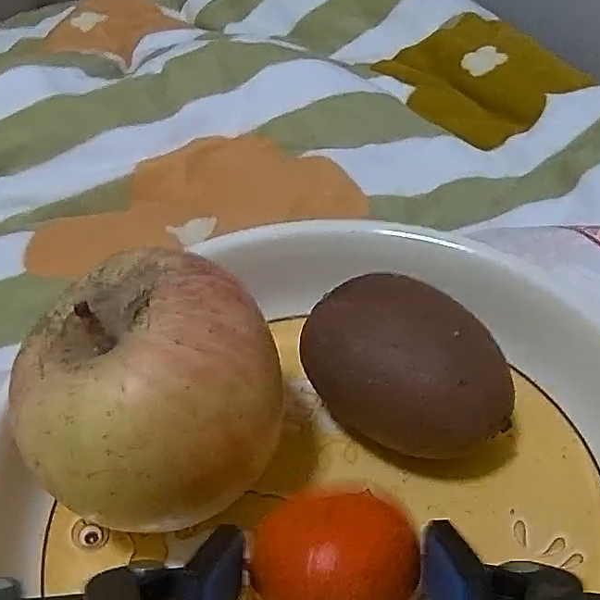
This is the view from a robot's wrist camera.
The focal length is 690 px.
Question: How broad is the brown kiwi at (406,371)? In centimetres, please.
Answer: ~5.0 centimetres

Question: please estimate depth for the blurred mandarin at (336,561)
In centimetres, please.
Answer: ~14.3 centimetres

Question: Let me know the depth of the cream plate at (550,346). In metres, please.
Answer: ~0.209 metres

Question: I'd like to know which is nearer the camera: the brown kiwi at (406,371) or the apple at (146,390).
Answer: the apple

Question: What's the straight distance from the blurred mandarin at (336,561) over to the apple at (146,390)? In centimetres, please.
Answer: ~5.6 centimetres

